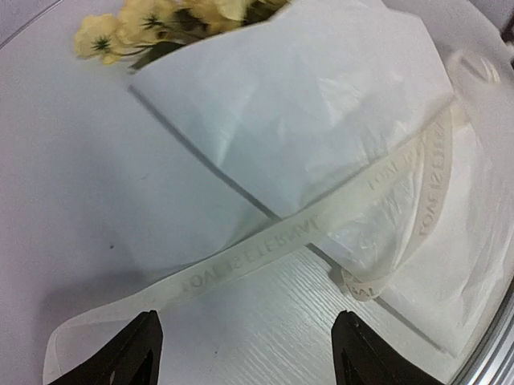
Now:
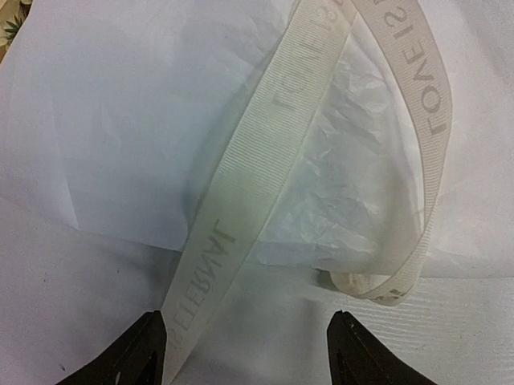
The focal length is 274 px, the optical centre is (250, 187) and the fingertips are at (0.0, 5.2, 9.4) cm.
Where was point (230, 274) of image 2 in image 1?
[299, 244]
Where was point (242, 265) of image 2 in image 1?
[307, 243]
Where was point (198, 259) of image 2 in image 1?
[289, 227]
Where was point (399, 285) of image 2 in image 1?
[374, 287]
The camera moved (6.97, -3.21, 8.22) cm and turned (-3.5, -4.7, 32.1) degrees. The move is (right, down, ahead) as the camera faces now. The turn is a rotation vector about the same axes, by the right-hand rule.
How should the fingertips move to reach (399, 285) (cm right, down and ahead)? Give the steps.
In image 1: (374, 287)
Lens distortion: too large to triangulate
Estimated depth ≈ 9.1 cm
Right of the camera ≈ 5.8 cm
Down from the camera ≈ 3.8 cm
From the fingertips = (right, down, depth) − fingertips = (5.8, 3.8, 9.1) − (0.0, 5.2, 9.4) = (5.8, -1.4, -0.3) cm
Between the fingers? no
